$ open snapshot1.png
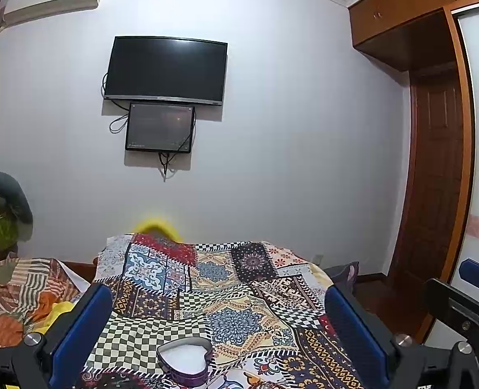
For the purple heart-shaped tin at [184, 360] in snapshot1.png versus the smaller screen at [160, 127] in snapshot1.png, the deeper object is the smaller screen.
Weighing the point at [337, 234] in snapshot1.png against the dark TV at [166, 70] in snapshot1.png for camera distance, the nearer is the dark TV at [166, 70] in snapshot1.png.
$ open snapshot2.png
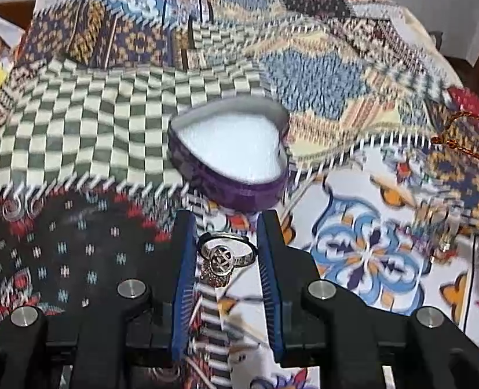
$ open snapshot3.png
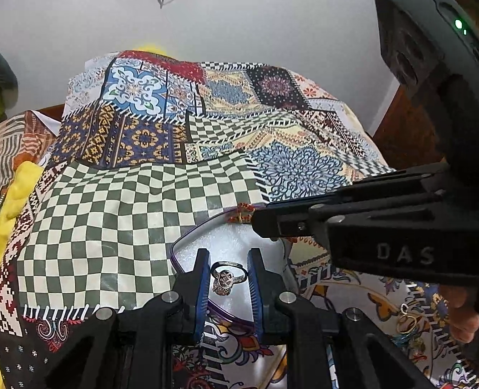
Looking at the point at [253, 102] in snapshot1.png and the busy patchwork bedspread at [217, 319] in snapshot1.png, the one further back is the point at [253, 102] in snapshot1.png.
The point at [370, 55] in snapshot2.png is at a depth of 1.6 feet.
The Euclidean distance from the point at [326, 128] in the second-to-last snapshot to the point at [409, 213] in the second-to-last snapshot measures 0.4 feet.
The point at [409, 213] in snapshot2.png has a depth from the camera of 0.8 feet.
